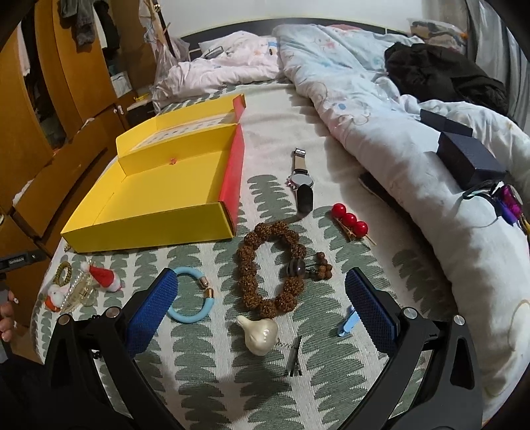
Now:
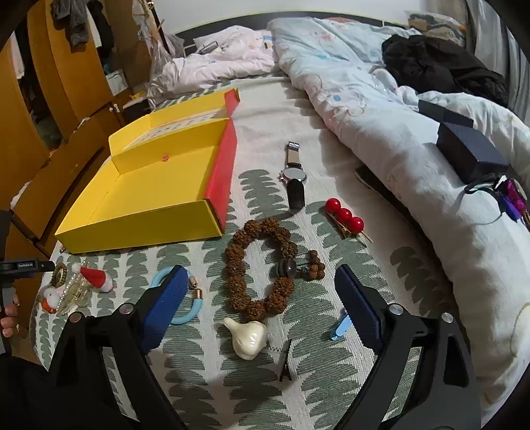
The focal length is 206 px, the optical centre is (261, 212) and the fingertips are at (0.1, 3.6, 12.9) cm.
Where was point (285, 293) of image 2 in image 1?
[295, 292]
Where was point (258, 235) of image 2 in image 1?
[268, 237]
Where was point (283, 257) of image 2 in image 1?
[293, 258]
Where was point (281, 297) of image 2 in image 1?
[291, 295]
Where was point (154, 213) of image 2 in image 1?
[165, 214]
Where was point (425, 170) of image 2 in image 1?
[425, 177]
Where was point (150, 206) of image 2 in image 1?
[160, 208]
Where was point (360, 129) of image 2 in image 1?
[365, 137]
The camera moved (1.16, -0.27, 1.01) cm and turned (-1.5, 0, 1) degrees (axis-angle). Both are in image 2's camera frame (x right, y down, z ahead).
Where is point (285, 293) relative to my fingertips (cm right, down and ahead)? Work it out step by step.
In image 1: (295, 292)
Lens distortion: too large to triangulate
Depth by eye ~ 16.8 cm
Right of the camera ~ 2.1 cm
Down from the camera ~ 7.1 cm
From the fingertips = (right, down, depth) - fingertips = (2.1, 7.1, 16.8) - (0.1, 3.6, 12.9) = (2.0, 3.5, 3.9) cm
If I closed now, would that point be between the fingertips? no
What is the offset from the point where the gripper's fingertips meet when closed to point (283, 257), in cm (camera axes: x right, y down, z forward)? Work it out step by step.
In image 1: (293, 258)
Lens distortion: small
With the camera's turn undone = (293, 258) rotated by (1.5, 0, -1) degrees = (294, 252)
Disparity in x = 294 - 283 = 11 px
Pixels from centre = 294 - 261 = 33 px
Depth = (focal length * move right - pixels from centre * move ahead) / disparity = (206 * 1.16 - 33 * 1.01) / 11 = (238.96 - 33.33) / 11 = 205.63 / 11 = 18.7 cm
Right of the camera = (x - centre x) * depth / focal length = (283 - 261) * 18.7 / 206 = 2.0 cm
Down from the camera = (y - centre y) * depth / focal length = (257 - 212) * 18.7 / 206 = 4.1 cm
From the fingertips = (right, down, depth) - fingertips = (2.0, 4.1, 18.7) - (0.1, 3.6, 12.9) = (1.9, 0.5, 5.8) cm
If I closed now, would that point be between the fingertips? no
